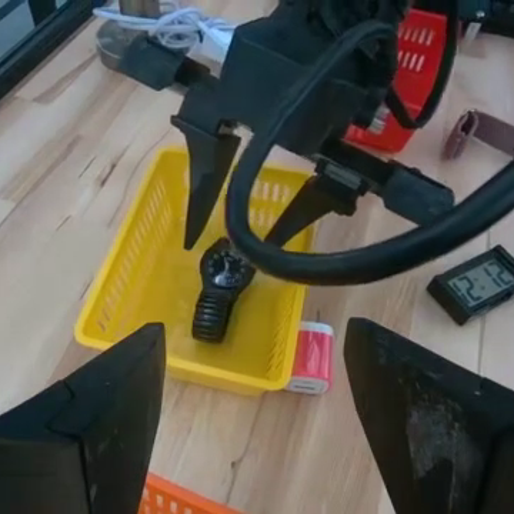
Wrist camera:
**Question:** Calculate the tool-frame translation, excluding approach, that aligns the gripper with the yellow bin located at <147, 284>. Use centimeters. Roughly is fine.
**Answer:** 6 left and 7 down

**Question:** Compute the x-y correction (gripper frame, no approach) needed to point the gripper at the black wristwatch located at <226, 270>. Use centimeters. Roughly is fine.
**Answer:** 1 left and 5 down

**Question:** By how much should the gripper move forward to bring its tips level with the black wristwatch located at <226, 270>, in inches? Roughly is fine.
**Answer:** 7

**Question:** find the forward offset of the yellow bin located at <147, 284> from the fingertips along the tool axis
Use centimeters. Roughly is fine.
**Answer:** 19

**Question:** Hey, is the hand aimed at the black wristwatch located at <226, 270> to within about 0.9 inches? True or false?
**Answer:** False

